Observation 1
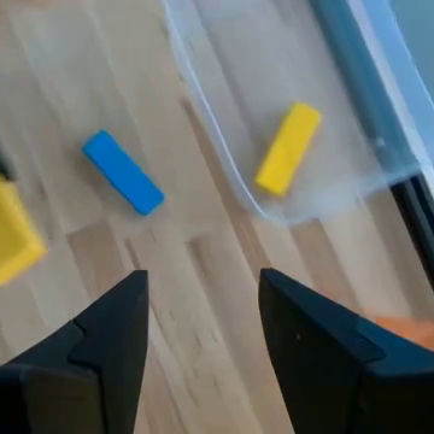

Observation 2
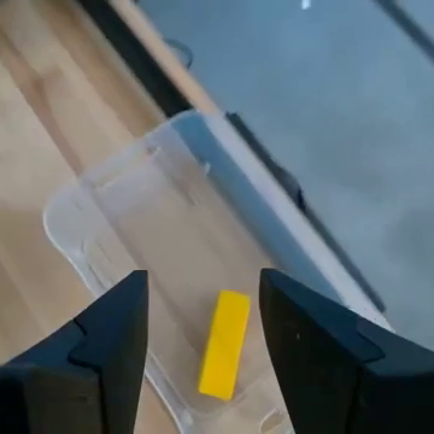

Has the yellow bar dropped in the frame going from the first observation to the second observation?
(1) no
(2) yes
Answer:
2
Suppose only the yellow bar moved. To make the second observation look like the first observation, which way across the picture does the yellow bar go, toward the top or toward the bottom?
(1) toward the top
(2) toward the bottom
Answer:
1
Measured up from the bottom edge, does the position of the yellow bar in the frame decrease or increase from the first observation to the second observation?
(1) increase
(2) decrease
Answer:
2
